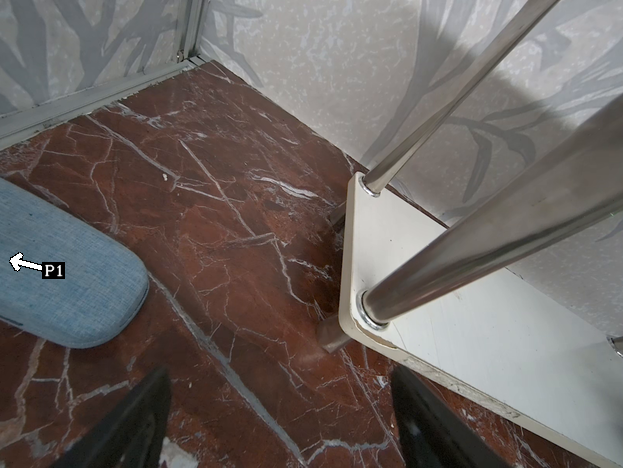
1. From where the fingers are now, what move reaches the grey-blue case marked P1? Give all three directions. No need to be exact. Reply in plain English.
Your fingertips get to the grey-blue case marked P1 if you move the hand 6 in to the left, 1 in up and 2 in forward.
